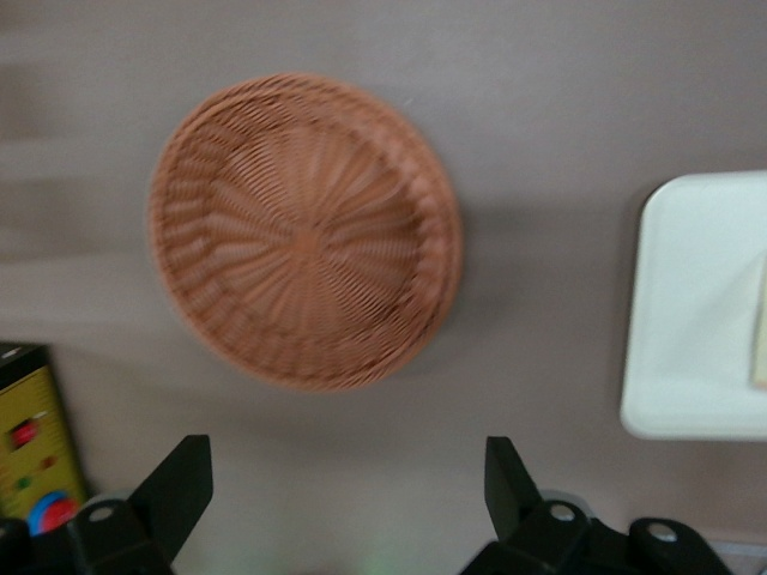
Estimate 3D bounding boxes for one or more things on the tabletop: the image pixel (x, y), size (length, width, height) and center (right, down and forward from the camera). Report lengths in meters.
brown wicker basket: [303, 229], [0.282, 0.281, 0.060], [-0.074, -0.043, 0.446] m

